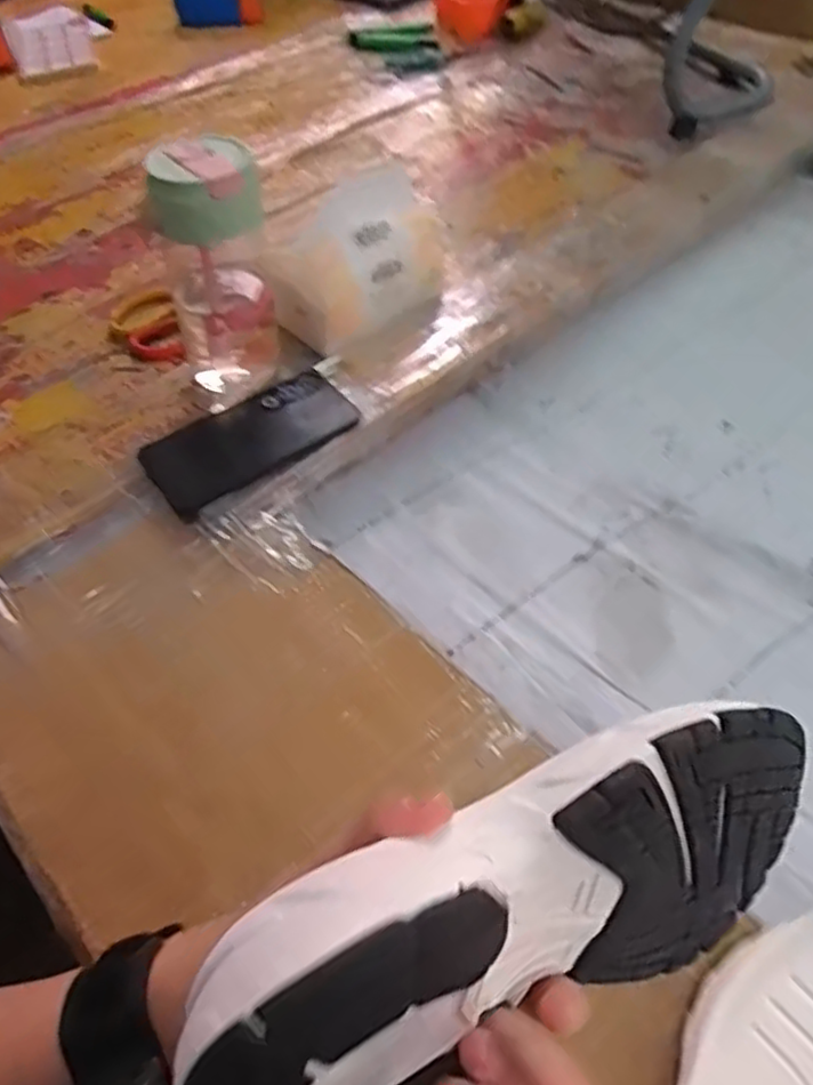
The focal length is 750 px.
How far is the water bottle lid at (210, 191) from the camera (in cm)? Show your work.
Edges: (145, 191), (261, 191)
True span: about 8.6 cm
Span in the image = 261 - 145 = 116 px
Depth = focal length * true span / span in the image = 750 * 8.6 / 116 = 55.6 cm
